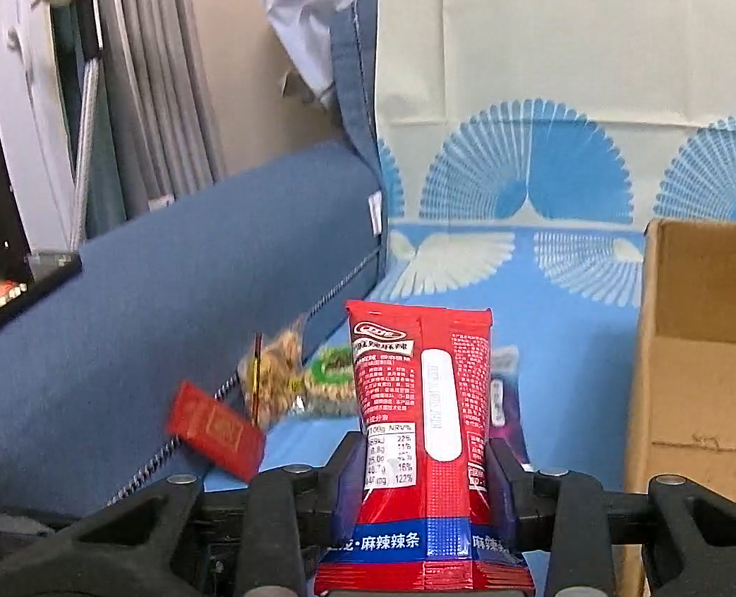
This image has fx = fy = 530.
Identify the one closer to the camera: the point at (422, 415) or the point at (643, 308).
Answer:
the point at (422, 415)
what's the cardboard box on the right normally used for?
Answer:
storing or shipping things
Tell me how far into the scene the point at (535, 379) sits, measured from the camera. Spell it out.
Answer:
sixteen inches
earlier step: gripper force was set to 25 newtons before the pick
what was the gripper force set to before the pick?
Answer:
25 newtons
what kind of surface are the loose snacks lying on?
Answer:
they're lying on a soft seat or bed with a blue patterned cover.
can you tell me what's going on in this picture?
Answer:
a black two-fingered gripper is holding a red snack packet above a blue patterned cover, with more small packages behind it and an open cardboard box on the right.
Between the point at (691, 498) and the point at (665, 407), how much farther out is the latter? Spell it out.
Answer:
nine inches
